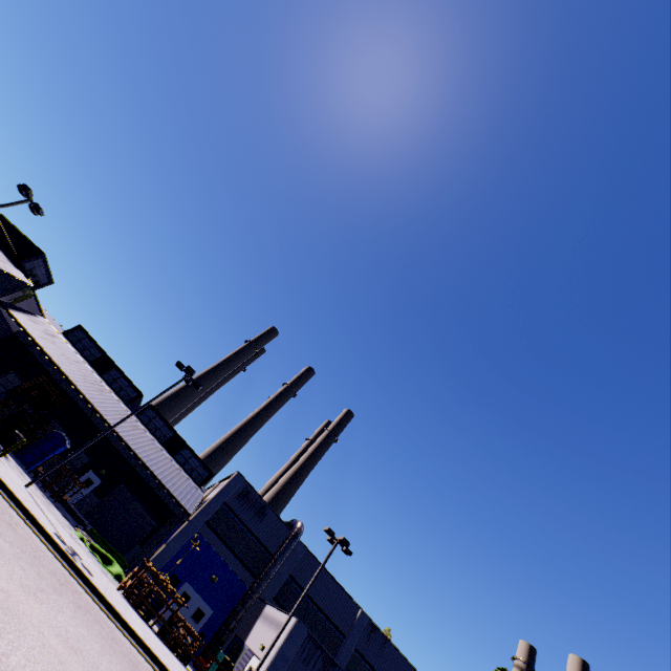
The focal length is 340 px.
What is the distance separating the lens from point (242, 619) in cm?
2500

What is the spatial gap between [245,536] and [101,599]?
51.3 feet

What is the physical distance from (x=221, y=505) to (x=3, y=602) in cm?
2302

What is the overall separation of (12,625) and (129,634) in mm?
9696

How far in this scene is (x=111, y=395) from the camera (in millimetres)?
33219

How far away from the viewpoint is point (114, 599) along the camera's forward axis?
14.9 m

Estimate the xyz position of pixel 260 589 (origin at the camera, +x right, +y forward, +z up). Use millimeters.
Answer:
(-5687, 25453, -19289)

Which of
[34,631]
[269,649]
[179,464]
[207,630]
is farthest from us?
[179,464]

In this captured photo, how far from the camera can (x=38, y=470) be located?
2667 cm

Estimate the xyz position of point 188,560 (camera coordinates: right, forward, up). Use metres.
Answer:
(-11.05, 25.16, -16.86)

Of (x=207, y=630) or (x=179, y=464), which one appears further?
(x=179, y=464)

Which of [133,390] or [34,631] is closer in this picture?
[34,631]

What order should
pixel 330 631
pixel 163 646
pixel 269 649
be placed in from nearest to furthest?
pixel 163 646
pixel 269 649
pixel 330 631

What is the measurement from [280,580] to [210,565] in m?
5.79

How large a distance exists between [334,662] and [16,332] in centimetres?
3872

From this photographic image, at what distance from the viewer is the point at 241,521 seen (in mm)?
27922

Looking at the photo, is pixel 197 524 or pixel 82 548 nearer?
pixel 82 548

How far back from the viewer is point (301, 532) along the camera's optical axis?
2870 cm

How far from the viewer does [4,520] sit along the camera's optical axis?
11055 mm

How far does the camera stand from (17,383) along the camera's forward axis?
3097 centimetres

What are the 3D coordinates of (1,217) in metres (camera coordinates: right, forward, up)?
(-31.21, 31.36, 11.02)

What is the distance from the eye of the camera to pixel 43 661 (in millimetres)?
6363

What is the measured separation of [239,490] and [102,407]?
1385 cm
